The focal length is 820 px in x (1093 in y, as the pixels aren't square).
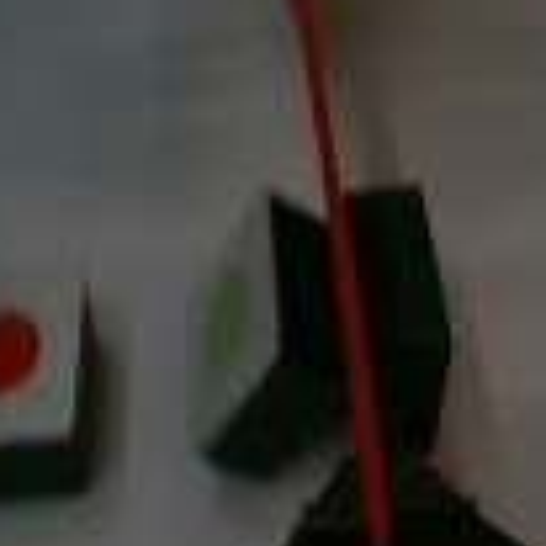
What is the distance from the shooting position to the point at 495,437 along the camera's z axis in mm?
216

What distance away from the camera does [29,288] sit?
0.223 m

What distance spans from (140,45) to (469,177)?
0.126 metres

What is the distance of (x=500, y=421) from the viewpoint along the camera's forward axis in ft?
0.717

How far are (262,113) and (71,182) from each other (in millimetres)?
66

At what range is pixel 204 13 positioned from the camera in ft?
1.044

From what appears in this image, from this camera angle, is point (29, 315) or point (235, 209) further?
point (235, 209)

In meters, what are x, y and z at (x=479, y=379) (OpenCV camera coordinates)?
(0.058, 0.022, 0.226)

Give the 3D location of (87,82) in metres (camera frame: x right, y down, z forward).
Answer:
(-0.065, -0.050, 0.301)

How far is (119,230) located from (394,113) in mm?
98

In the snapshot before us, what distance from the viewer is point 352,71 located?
0.298 meters

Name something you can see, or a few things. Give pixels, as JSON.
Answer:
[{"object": "blade", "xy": [341, 219]}]

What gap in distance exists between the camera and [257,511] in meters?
0.209

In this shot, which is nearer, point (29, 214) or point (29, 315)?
point (29, 315)

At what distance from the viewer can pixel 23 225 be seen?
0.268 meters

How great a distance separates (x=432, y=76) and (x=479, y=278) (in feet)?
0.238

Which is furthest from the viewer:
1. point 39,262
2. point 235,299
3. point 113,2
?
point 113,2

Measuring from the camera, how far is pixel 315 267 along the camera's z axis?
199 millimetres
